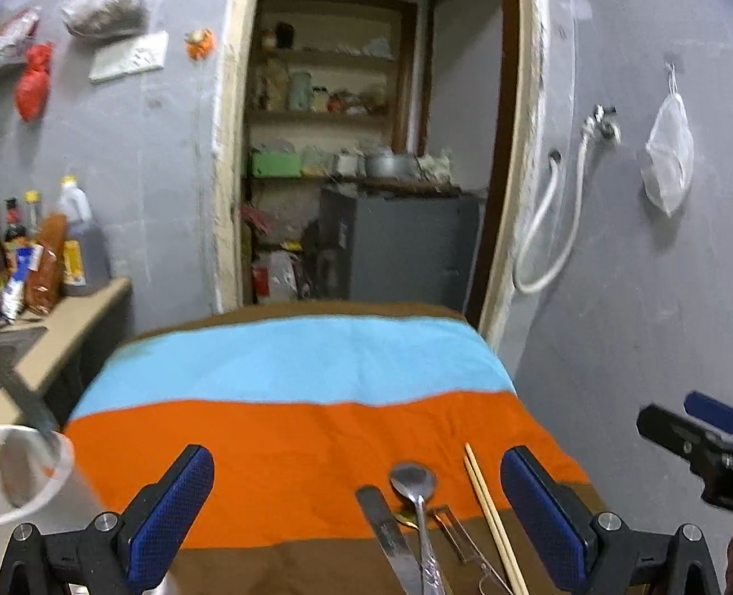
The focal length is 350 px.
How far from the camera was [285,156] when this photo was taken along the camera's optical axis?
5.540 feet

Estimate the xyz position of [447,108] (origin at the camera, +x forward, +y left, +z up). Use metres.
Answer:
(1.465, -0.388, 0.923)

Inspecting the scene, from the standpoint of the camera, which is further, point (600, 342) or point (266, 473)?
point (600, 342)

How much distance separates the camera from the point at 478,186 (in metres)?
1.273

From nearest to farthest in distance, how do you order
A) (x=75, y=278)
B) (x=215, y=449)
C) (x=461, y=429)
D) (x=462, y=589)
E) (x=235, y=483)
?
1. (x=462, y=589)
2. (x=235, y=483)
3. (x=215, y=449)
4. (x=461, y=429)
5. (x=75, y=278)

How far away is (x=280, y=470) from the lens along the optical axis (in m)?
0.248

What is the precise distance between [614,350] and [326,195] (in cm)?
118.2

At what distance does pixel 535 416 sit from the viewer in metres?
0.910

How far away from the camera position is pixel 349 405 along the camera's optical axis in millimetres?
333

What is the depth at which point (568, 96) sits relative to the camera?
0.707 metres

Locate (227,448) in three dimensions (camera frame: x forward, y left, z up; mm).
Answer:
(258, 119, -125)

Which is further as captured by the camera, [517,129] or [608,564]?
[517,129]

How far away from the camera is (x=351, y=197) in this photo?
112.6 cm

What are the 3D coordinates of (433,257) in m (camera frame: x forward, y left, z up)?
(1.250, -0.244, 0.148)

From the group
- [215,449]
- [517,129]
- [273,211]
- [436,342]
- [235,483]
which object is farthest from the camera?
[273,211]

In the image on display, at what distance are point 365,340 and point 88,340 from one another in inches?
28.23

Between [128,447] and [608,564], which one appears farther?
[128,447]

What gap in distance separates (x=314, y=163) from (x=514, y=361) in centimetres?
149.4

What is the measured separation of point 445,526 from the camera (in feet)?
0.692

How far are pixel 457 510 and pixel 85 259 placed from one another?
736 mm

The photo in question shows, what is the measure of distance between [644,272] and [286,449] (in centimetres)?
75.8

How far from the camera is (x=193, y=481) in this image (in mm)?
85

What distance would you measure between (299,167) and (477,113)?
0.944m
